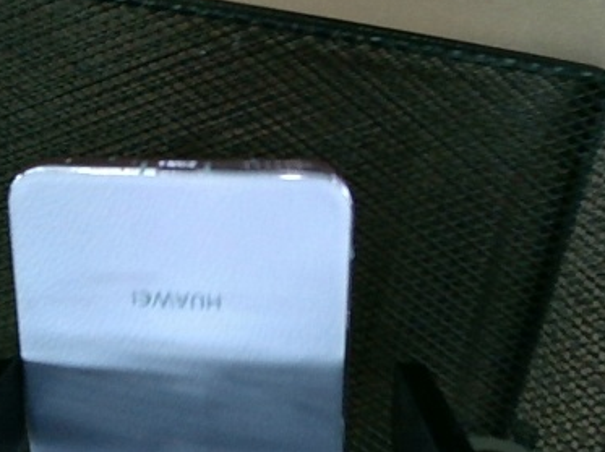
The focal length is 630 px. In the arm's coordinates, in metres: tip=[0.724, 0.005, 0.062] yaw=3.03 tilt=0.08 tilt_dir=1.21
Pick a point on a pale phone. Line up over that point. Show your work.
Pale phone: pixel (182, 342)
Spot straight below the gripper: (214, 378)
Error right in the image ≈ -0.004 m
Error up in the image ≈ 0.025 m
Image right, in the arm's axes = (cos(yaw), sin(yaw)) = (cos(3.03), sin(3.03)) = (-0.994, 0.111)
Image up, in the arm's axes = (-sin(yaw), cos(yaw)) = (-0.111, -0.994)
Move = error right × image right + error up × image up = -0.004 × (-0.994, 0.111) + 0.025 × (-0.111, -0.994) = (0.001, -0.025) m
New position = tip + move = (0.724, 0.005) + (0.001, -0.025) = (0.725, -0.020) m
Length of the move = √(0.001² + (-0.025)²) = 0.025 m
Lined up before the move (within 0.02 m)? 0.025 ≥ 0.02, so no
